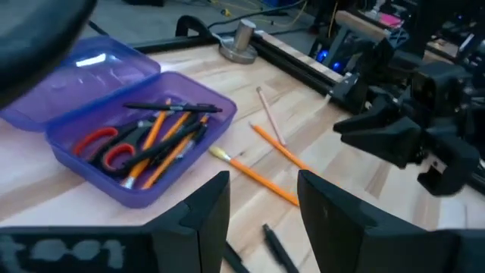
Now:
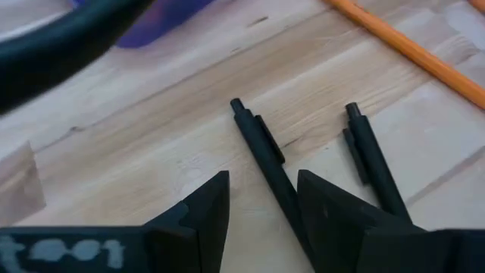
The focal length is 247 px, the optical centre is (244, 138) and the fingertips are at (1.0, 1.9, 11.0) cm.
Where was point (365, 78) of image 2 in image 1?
[266, 209]
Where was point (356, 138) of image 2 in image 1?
[271, 242]
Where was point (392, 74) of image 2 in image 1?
[277, 205]
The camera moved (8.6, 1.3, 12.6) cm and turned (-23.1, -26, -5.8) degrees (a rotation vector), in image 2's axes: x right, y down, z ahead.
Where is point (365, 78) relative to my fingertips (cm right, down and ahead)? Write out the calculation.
In image 1: (266, 209)
Lens distortion: small
With the camera's turn undone = (266, 209) rotated by (23.1, 26, 5.8) degrees = (388, 117)
Parallax in y = 117 − 78 = 39 px
Pixels from centre = 117 − 138 = -21 px
Depth = (focal length × move down − pixels from centre × move ahead) / parallax = (247 × 1.3 − (-21) × 12.6) / 39 = (321.1 − (-264.6)) / 39 = 585.7 / 39 = 15.0 cm
Right of the camera ≈ 7.5 cm
Down from the camera ≈ -3.7 cm
Offset = (right, down, depth) − fingertips = (7.5, -3.7, 15.0) − (1.0, 1.9, 11.0) = (6.5, -5.6, 4.0) cm
Would closing now pinch that exact spot? no
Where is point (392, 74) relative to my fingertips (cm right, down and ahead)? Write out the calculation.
In image 1: (277, 205)
Lens distortion: small
With the camera's turn undone = (277, 205) rotated by (23.1, 26, 5.8) degrees = (403, 115)
Parallax in y = 115 − 74 = 41 px
Pixels from centre = 115 − 138 = -23 px
Depth = (focal length × move down − pixels from centre × move ahead) / parallax = (247 × 1.3 − (-23) × 12.6) / 41 = (321.1 − (-289.8)) / 41 = 610.9 / 41 = 14.9 cm
Right of the camera ≈ 9.1 cm
Down from the camera ≈ -3.9 cm
Offset = (right, down, depth) − fingertips = (9.1, -3.9, 14.9) − (1.0, 1.9, 11.0) = (8.1, -5.8, 3.9) cm
Would closing now pinch that exact spot? no
